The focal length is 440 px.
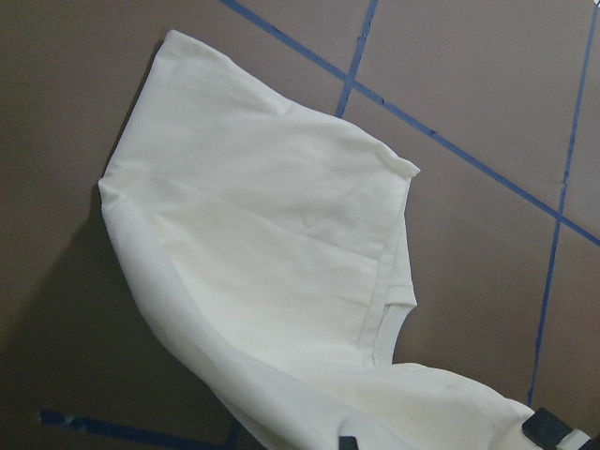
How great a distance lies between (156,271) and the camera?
31.4 centimetres

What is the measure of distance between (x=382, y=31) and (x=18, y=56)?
14.95 inches

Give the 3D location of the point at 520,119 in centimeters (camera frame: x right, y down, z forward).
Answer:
(31.8, -15.6, 62.8)

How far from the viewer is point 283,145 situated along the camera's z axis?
0.441 metres

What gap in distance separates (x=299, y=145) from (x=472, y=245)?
0.270 m

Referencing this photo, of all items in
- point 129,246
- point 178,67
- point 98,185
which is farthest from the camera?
point 178,67

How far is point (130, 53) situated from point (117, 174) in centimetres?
11.0

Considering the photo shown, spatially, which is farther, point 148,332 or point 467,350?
point 467,350

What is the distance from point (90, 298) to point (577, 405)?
2.199ft

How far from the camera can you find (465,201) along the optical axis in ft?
1.840

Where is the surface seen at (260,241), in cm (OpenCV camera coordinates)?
(-3.9, 1.3, 42.0)

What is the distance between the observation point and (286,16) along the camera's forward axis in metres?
0.459

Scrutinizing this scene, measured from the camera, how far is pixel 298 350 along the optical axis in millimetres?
428

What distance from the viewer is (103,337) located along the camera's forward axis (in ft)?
1.165

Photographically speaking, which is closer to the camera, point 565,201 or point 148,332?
point 148,332

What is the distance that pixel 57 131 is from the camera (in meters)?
0.352

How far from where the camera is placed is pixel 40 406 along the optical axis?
33.2 cm

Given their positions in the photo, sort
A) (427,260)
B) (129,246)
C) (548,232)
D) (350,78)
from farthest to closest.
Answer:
1. (548,232)
2. (427,260)
3. (350,78)
4. (129,246)

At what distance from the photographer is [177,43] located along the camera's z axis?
0.398 m

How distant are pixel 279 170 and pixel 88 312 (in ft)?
0.701

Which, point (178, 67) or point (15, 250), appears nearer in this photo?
point (15, 250)

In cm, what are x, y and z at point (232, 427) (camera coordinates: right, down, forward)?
(-6.2, 18.3, 40.0)

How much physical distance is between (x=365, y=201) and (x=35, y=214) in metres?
0.314
